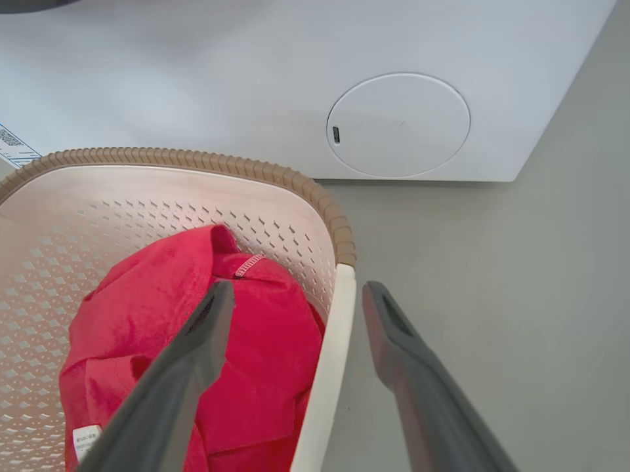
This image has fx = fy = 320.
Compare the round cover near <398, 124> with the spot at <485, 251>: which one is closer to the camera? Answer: The round cover near <398, 124>.
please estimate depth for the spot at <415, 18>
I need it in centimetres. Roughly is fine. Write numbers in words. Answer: Twenty-four centimetres.
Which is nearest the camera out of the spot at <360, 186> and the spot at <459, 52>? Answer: The spot at <459, 52>.
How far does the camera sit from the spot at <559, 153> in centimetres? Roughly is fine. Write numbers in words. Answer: Forty-three centimetres.
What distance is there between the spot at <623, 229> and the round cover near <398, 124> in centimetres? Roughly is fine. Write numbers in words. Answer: Twenty-nine centimetres.
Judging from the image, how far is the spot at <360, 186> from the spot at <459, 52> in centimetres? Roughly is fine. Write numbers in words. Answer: Nineteen centimetres.
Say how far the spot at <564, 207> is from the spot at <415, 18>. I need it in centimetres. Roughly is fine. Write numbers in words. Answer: Thirty centimetres.
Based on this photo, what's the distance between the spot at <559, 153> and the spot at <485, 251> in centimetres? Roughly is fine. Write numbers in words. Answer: Seventeen centimetres.
